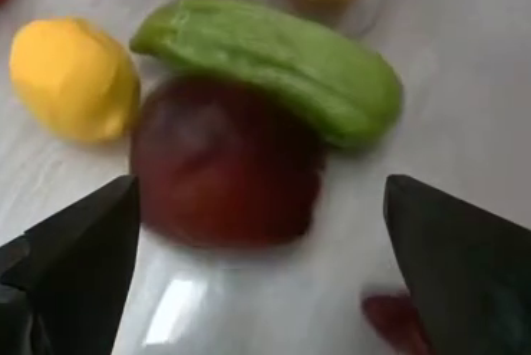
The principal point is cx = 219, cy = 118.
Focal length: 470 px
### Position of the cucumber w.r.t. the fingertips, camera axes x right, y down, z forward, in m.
(0.015, -0.042, 0.084)

